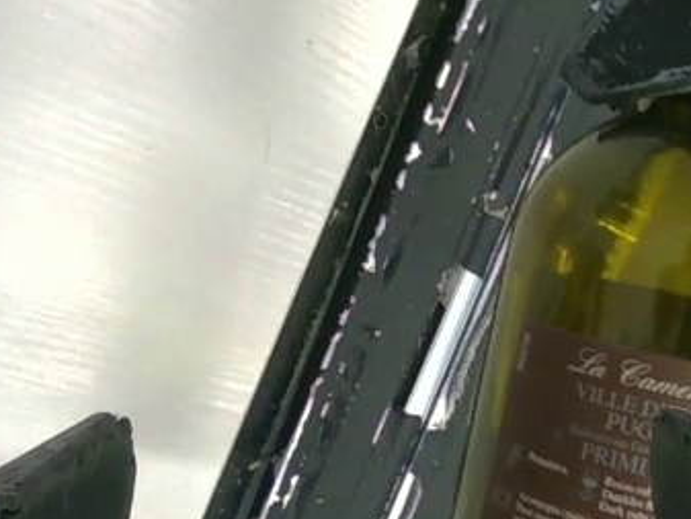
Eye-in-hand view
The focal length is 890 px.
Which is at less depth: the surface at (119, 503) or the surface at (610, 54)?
That would be the surface at (119, 503).

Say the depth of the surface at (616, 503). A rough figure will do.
16cm or so.

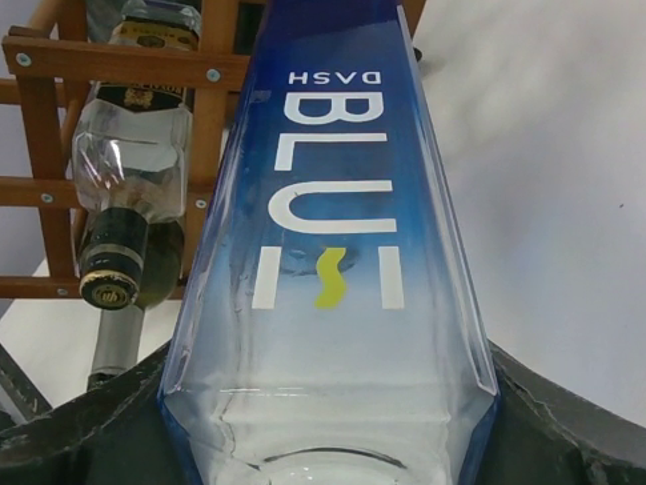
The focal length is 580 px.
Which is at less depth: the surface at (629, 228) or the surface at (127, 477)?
That would be the surface at (127, 477).

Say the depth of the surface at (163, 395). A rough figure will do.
10cm or so.

